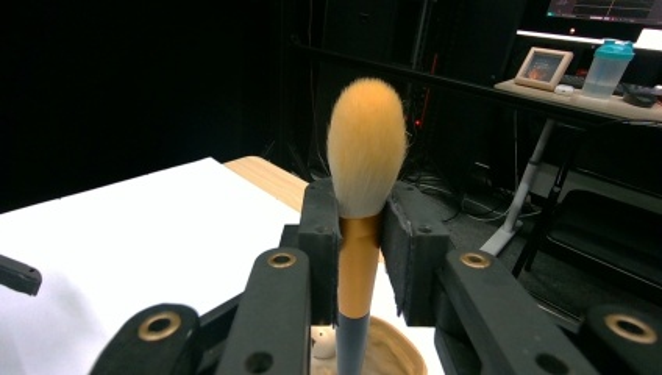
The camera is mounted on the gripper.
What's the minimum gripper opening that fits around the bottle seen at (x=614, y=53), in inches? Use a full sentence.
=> The real width of the bottle seen at (x=614, y=53) is roughly 3.2 inches.
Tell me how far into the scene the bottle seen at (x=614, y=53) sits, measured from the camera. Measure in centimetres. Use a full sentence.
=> From the viewpoint of this photo, the bottle seen at (x=614, y=53) is 92.9 centimetres away.
